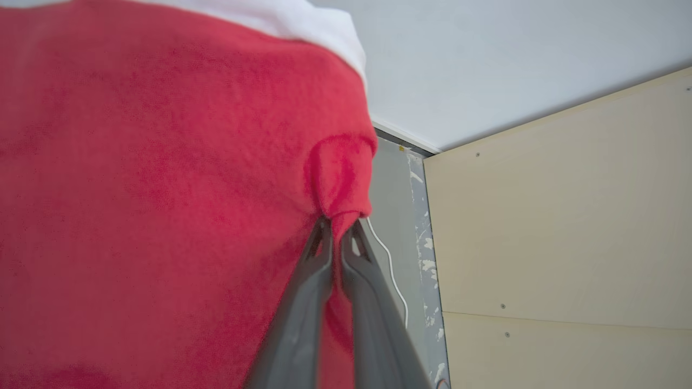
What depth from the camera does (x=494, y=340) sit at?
767 millimetres

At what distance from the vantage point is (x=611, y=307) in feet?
1.931
